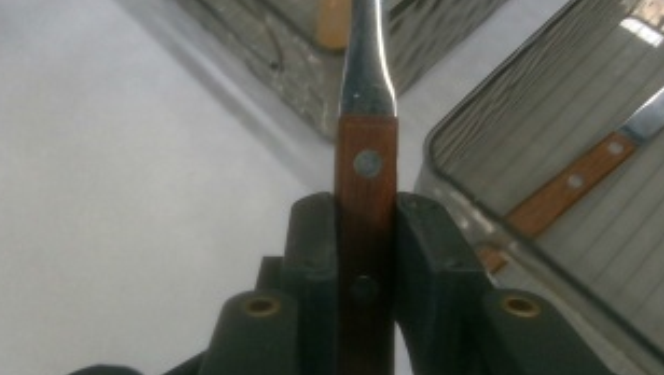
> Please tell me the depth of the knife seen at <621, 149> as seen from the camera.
22.8 cm
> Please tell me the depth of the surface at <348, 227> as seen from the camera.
8.6 cm
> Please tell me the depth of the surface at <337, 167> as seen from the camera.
8.6 cm
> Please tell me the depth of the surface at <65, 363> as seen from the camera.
19.9 cm
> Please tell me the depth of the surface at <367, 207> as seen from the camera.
8.5 cm
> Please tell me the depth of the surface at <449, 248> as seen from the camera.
7.5 cm
